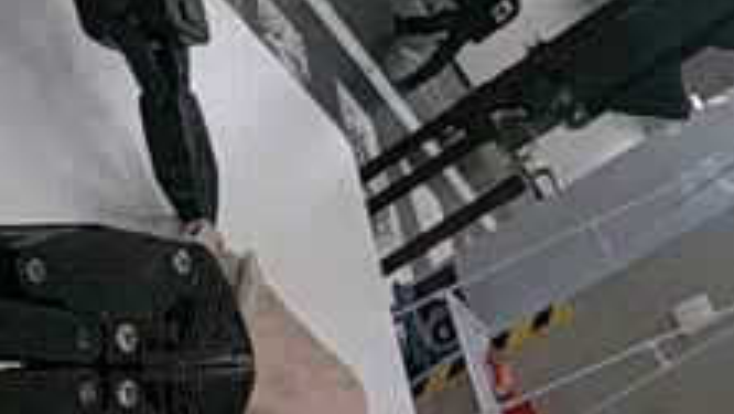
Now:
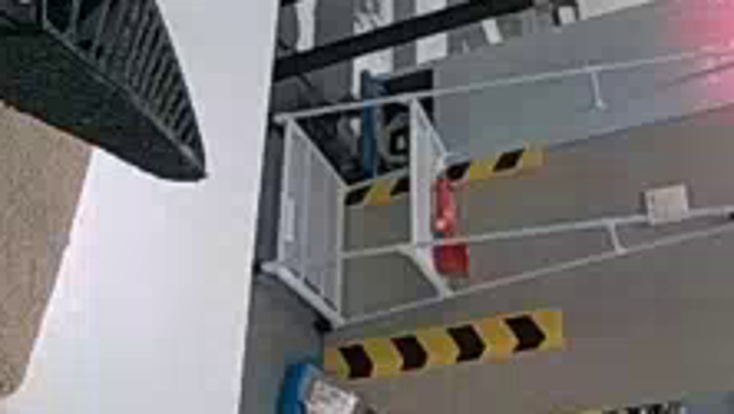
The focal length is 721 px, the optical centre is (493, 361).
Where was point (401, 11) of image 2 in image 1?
[409, 232]
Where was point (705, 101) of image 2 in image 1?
[697, 217]
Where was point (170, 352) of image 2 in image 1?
out of view
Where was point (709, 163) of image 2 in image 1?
[718, 268]
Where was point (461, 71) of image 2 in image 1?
[477, 258]
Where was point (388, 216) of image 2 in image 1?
[451, 399]
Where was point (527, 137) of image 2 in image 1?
[550, 295]
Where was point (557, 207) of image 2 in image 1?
[598, 345]
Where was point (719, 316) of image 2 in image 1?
out of view
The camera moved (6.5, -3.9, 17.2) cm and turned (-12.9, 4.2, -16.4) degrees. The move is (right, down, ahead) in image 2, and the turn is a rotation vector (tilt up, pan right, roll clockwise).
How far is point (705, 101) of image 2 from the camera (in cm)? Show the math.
Match in image 1: (697, 217)
Lens distortion: small
Without the rotation = (697, 217) rotated by (12.9, -4.2, 16.4) degrees = (710, 105)
Disparity in x = 710 - 705 = 5 px, too small to triangulate
Estimated depth ≈ 231.6 cm
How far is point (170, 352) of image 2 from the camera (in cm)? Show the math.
Match in image 1: out of view, so can't triangulate
Estimated depth ≈ 44.9 cm
